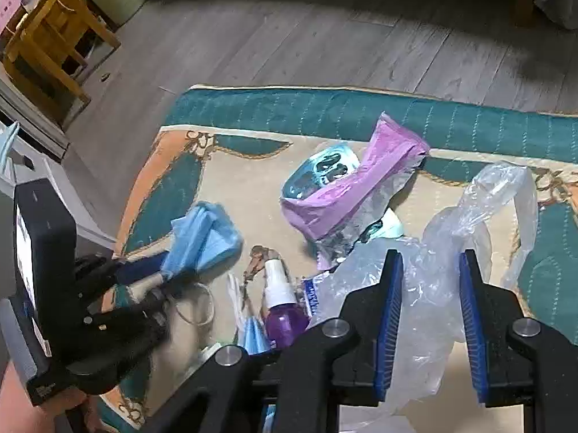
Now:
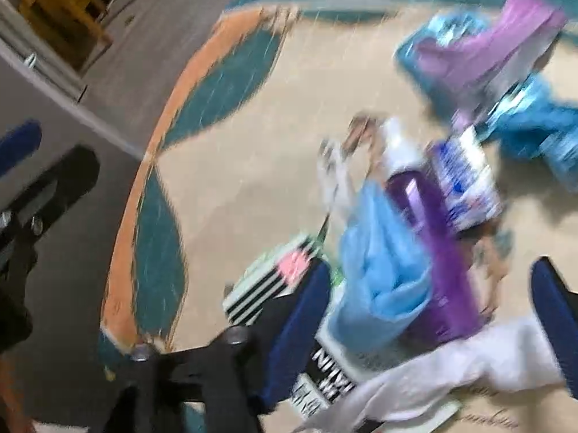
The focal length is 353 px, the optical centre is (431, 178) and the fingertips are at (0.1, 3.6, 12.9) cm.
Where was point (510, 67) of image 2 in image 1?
[360, 214]
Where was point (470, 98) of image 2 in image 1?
[327, 246]
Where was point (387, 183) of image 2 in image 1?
[267, 312]
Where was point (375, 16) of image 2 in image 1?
[272, 144]
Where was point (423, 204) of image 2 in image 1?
[290, 332]
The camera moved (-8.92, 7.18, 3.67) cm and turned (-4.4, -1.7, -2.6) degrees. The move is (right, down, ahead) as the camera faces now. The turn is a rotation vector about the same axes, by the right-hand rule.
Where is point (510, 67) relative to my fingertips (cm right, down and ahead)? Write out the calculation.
In image 1: (360, 214)
Lens distortion: small
Corrected for the turn = (360, 214) rotated by (4.4, 1.7, 2.6) degrees = (370, 184)
Shift in x = 370 - 510 = -140 px
Pixels from centre = 370 - 431 = -61 px
Depth = (focal length * move right - pixels from centre * move ahead) / shift = (353 * (-8.92) - (-61) * 3.67) / (-140) = (-3148.76 - (-223.87)) / (-140) = -2924.89 / (-140) = 20.9 cm
Right of the camera ~ 4.9 cm
Down from the camera ~ -6.9 cm
Offset = (right, down, depth) - fingertips = (4.9, -6.9, 20.9) - (0.1, 3.6, 12.9) = (4.8, -10.5, 8.0) cm
If I closed now, would that point be between the fingertips? no
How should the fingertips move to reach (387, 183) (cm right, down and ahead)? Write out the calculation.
In image 1: (267, 312)
Lens distortion: too large to triangulate
Depth ~ 18.9 cm
Right of the camera = (x - centre x) * depth / focal length = (387 - 431) * 18.9 / 353 = -2.4 cm
Down from the camera = (y - centre y) * depth / focal length = (183 - 178) * 18.9 / 353 = 0.3 cm
Offset = (right, down, depth) - fingertips = (-2.4, 0.3, 18.9) - (0.1, 3.6, 12.9) = (-2.5, -3.3, 6.0) cm
If I closed now, would that point be between the fingertips? no
